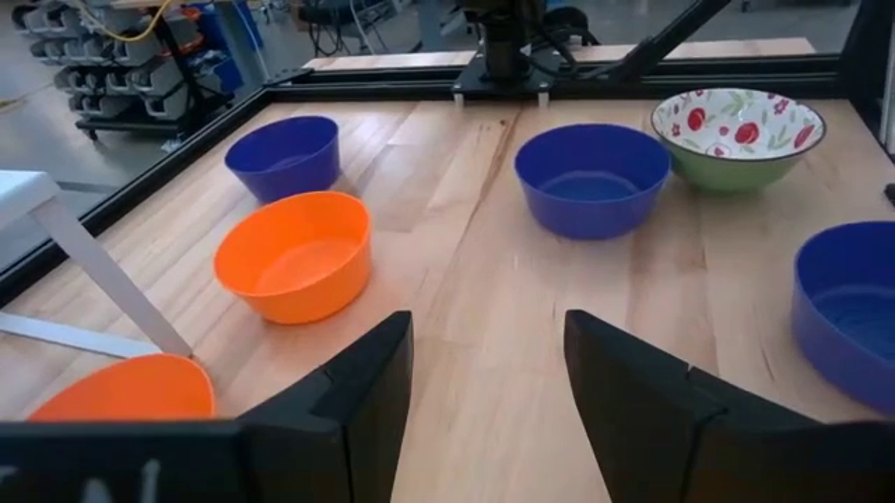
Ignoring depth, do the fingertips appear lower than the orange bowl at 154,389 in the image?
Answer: no
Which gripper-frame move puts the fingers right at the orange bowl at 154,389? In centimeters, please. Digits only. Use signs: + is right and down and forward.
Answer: (-19.5, +11.7, +13.6)
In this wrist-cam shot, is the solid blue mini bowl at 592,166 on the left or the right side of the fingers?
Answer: right
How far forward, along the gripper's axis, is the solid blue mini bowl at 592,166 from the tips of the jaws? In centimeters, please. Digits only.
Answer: 33.1
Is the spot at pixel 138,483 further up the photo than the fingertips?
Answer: no
